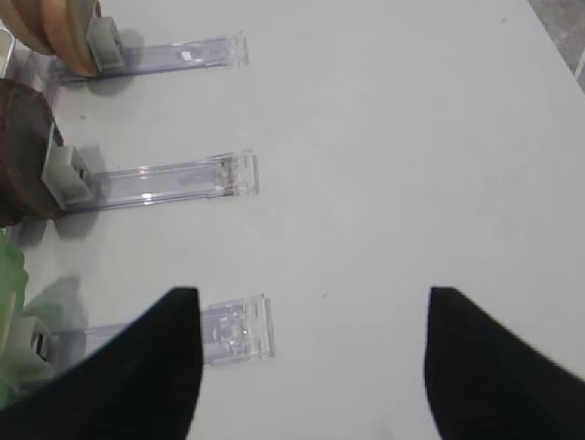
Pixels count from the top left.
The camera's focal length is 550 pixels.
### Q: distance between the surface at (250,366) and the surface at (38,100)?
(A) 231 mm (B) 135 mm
A

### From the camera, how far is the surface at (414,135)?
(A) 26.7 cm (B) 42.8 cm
B

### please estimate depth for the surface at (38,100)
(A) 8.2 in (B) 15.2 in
B

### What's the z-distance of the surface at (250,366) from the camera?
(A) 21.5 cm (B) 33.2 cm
B

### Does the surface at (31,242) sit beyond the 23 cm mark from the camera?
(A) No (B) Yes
B

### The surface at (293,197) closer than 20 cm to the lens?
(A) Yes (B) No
B

